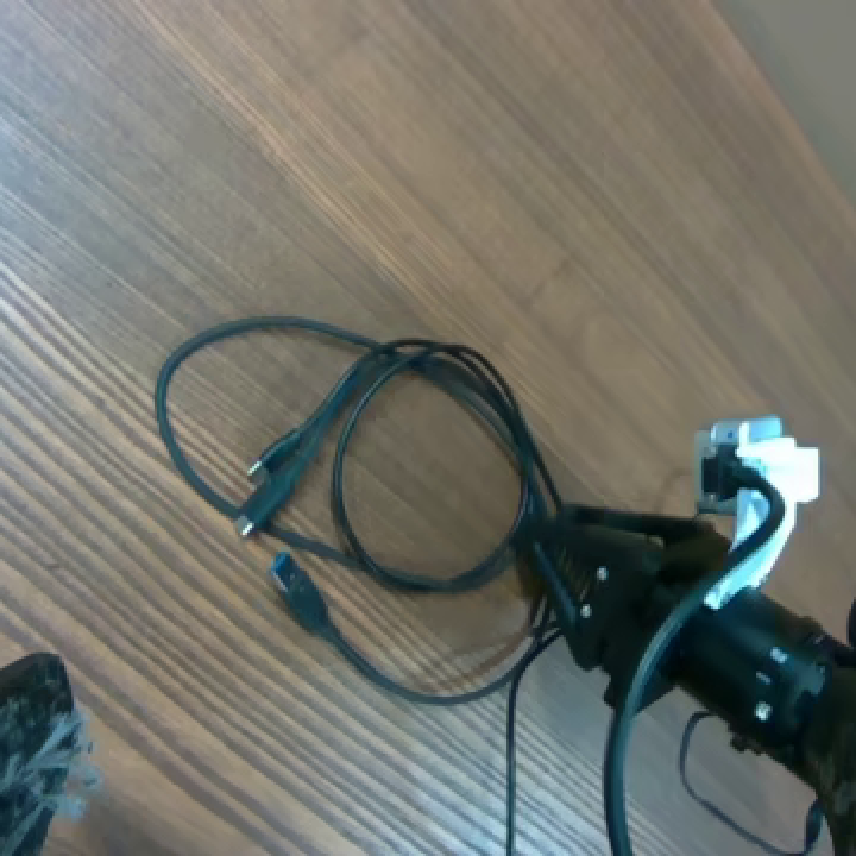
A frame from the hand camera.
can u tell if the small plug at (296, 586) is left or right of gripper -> left
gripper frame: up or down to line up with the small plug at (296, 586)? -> down
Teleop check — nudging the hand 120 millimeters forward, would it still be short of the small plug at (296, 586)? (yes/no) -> yes
